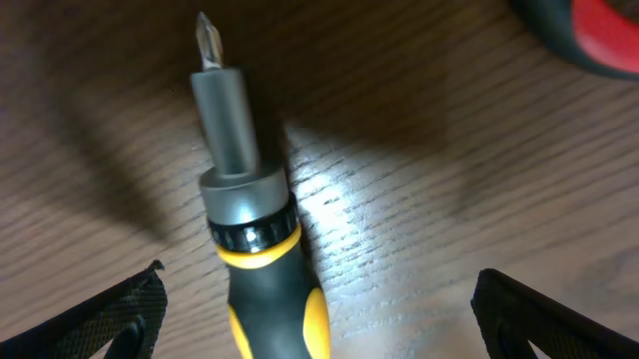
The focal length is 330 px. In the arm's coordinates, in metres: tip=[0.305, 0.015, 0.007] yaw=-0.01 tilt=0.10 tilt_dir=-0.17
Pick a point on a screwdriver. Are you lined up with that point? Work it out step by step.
Screwdriver: at (278, 312)
Spot straight below the gripper: (315, 296)
Error right in the image ≈ -0.010 m
Error up in the image ≈ 0.002 m
Image right, in the arm's axes = (cos(yaw), sin(yaw)) = (cos(-0.01), sin(-0.01)) = (1.000, -0.010)
Image up, in the arm's axes = (-sin(yaw), cos(yaw)) = (0.010, 1.000)
Move = error right × image right + error up × image up = -0.010 × (1.000, -0.010) + 0.002 × (0.010, 1.000) = (-0.010, 0.002) m
Target = tip + move = (0.305, 0.015) + (-0.010, 0.002) = (0.295, 0.017) m
Length of the move = √((-0.010)² + 0.002²) = 0.010 m
Lined up (within 0.02 m)? 0.010 < 0.02, so yes
